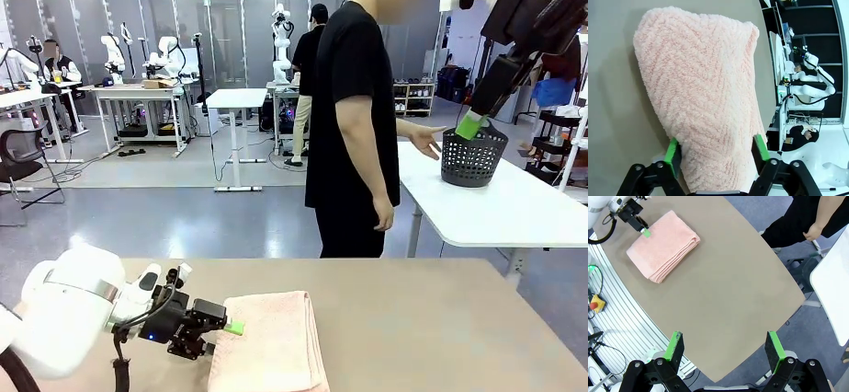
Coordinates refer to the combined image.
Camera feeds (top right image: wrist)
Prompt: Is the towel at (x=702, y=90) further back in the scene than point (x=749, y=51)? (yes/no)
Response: No

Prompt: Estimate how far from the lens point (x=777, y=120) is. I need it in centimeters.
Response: Depth: 184.8 cm.

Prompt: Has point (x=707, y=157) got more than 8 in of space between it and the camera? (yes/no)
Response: No

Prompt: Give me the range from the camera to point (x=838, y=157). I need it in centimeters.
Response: 254.8 cm or so.

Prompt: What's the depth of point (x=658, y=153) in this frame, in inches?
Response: 5.6 in.

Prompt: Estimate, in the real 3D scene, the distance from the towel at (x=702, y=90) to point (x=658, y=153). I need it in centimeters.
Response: About 8.5 cm.

